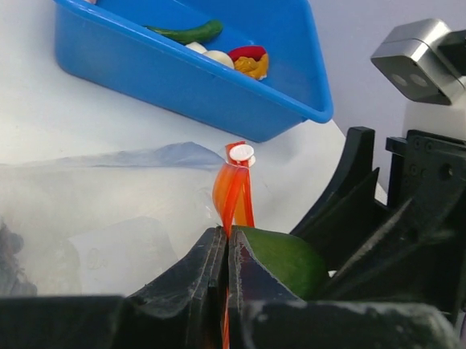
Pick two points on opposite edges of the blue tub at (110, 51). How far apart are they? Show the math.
Physical size ≈ 37.0 cm
Opposite edges: (65, 71), (324, 71)
Apparent size = 324 − 65 = 259 px
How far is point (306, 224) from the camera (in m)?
0.231
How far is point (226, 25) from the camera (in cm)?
65.2
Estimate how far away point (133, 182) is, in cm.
40.3
